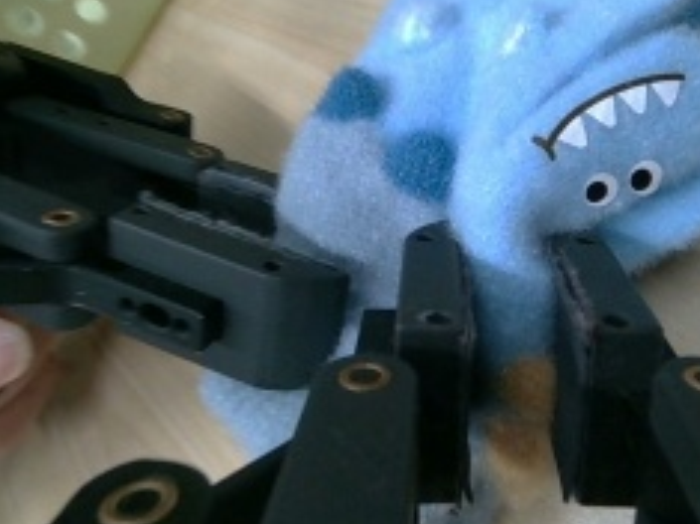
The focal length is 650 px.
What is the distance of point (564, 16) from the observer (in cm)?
10.0

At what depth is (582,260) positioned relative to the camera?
0.081 m

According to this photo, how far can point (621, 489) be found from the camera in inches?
2.83

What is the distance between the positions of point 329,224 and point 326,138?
0.016 m

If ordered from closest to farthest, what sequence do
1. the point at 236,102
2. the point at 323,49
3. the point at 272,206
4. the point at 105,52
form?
the point at 272,206
the point at 323,49
the point at 236,102
the point at 105,52

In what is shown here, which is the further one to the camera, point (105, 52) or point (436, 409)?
point (105, 52)

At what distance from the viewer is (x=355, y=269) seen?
0.117 meters

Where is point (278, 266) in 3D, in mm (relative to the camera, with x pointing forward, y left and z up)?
(108, 11, -1)

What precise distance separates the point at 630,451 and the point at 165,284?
0.077 meters

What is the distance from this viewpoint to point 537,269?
0.086 meters

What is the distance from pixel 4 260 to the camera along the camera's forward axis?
0.113 meters

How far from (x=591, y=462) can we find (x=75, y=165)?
0.417 ft

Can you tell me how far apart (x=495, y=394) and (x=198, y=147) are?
9.0 cm

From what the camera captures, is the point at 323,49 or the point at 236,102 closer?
the point at 323,49

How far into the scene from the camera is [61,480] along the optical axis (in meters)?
0.204

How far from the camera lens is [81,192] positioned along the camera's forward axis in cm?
15.4

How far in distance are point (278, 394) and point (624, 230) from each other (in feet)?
0.223

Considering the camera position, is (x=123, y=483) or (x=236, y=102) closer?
(x=123, y=483)

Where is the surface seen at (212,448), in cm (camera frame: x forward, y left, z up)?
(16.4, 3.2, -4.5)

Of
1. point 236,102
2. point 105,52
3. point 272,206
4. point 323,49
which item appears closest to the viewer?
point 272,206

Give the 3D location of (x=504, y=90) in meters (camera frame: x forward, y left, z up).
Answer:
(0.100, -0.025, 0.028)

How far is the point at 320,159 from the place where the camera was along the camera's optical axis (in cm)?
11.8

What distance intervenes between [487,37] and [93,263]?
0.261ft
